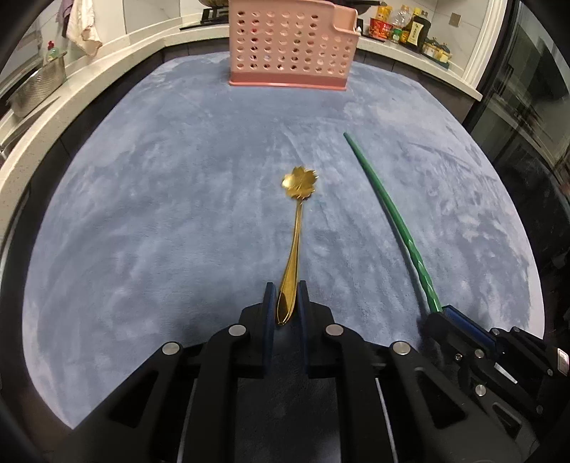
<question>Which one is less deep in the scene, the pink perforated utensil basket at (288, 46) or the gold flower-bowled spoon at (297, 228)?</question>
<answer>the gold flower-bowled spoon</answer>
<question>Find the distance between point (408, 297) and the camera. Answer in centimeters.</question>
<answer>13.8 cm</answer>
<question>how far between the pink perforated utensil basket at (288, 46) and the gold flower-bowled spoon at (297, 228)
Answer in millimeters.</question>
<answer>256 mm</answer>
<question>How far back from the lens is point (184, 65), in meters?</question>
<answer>0.329 m</answer>
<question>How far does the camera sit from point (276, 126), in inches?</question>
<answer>8.6 in</answer>
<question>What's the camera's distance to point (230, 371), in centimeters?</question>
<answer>5.9 cm</answer>
